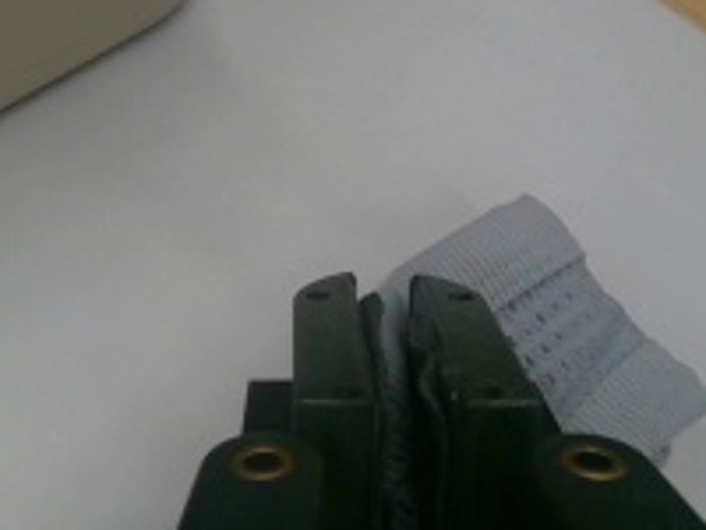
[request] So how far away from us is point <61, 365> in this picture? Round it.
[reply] 15 cm
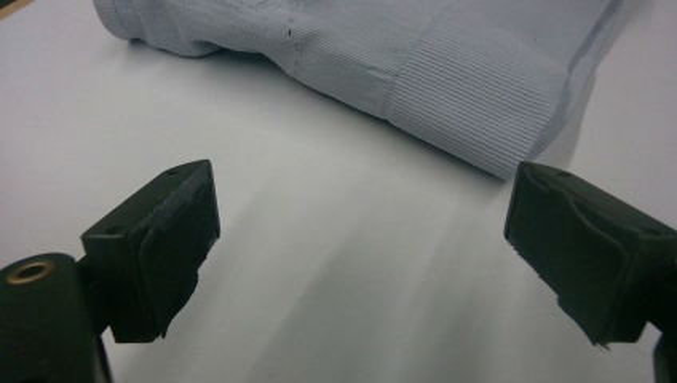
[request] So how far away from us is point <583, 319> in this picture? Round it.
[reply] 7 cm
